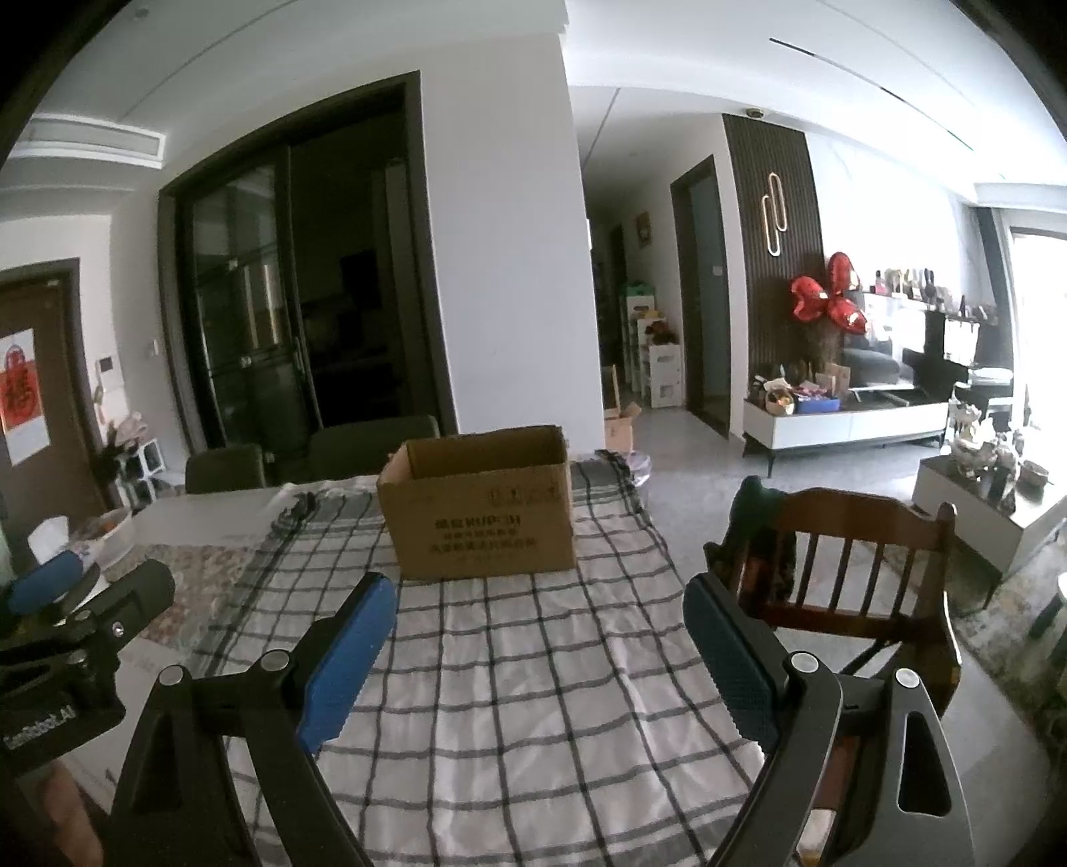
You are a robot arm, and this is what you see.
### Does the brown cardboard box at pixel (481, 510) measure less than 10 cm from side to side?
no

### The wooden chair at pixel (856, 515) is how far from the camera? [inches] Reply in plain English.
The distance from the camera to the wooden chair at pixel (856, 515) is 17.4 in.

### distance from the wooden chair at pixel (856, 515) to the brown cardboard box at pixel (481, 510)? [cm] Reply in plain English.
Measured point to point, the wooden chair at pixel (856, 515) and the brown cardboard box at pixel (481, 510) are 50.6 cm apart.

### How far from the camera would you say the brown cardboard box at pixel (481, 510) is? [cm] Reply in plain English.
From the viewpoint of this photo, the brown cardboard box at pixel (481, 510) is 47.5 cm away.

